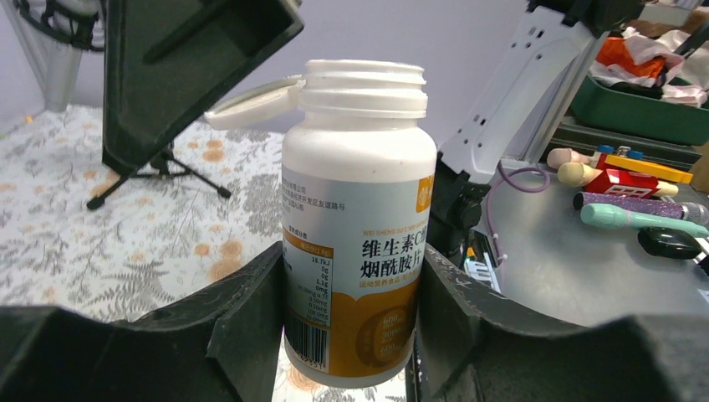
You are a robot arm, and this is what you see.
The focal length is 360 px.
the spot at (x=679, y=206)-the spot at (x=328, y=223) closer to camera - The spot at (x=328, y=223).
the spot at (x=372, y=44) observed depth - 68 cm.
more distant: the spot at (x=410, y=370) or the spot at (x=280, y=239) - The spot at (x=280, y=239).
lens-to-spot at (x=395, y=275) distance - 11 cm.
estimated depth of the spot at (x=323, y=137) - 10 cm.
